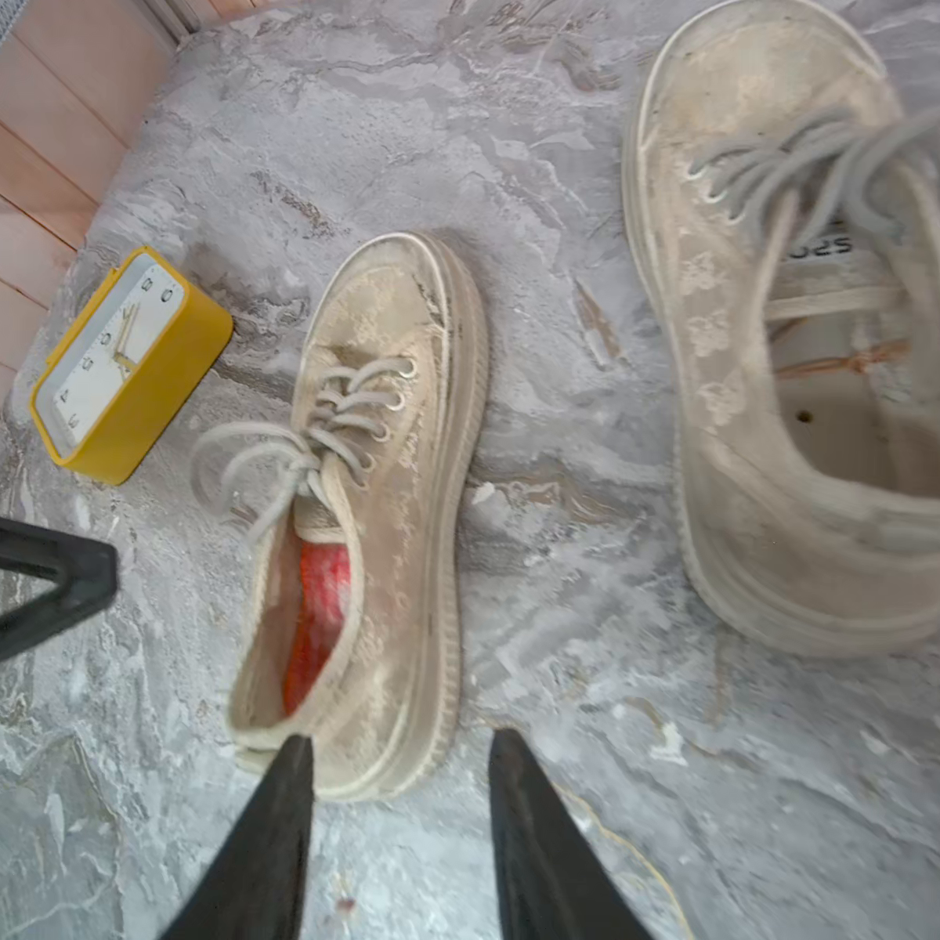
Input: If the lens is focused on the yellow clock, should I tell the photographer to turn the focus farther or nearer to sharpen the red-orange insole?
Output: Nearer
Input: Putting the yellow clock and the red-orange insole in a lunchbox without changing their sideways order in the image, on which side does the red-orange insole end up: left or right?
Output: Right
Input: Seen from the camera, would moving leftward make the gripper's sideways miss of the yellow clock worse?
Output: No
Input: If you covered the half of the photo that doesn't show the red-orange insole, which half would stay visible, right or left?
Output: Left
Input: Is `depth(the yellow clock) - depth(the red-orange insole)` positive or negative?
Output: Positive
